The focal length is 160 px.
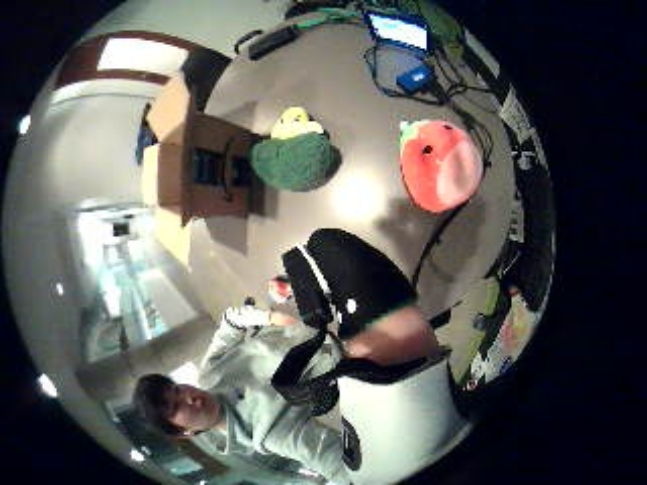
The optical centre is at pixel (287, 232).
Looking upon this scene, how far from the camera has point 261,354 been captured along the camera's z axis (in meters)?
0.464

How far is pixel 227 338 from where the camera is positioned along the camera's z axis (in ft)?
1.816

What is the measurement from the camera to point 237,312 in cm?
58.1

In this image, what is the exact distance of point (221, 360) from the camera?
45.0cm

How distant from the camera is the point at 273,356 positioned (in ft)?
1.469
